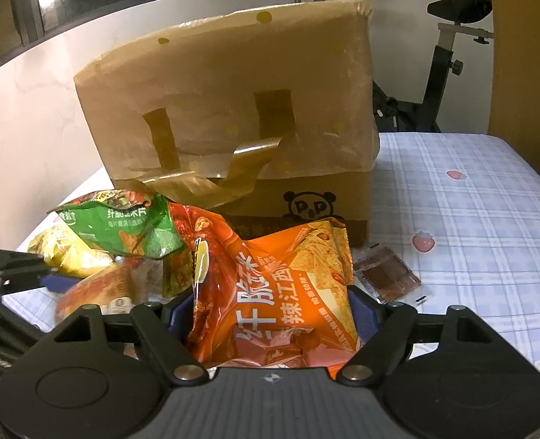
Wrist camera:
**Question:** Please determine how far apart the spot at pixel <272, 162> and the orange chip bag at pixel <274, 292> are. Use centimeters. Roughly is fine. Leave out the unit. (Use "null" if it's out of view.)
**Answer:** 14

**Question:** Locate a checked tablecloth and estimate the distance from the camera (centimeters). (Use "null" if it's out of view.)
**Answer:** <485, 233>, 25 centimeters

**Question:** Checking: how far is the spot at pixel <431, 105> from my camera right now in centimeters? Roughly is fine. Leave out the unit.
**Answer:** 86

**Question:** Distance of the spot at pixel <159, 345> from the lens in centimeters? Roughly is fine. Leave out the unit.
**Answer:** 7

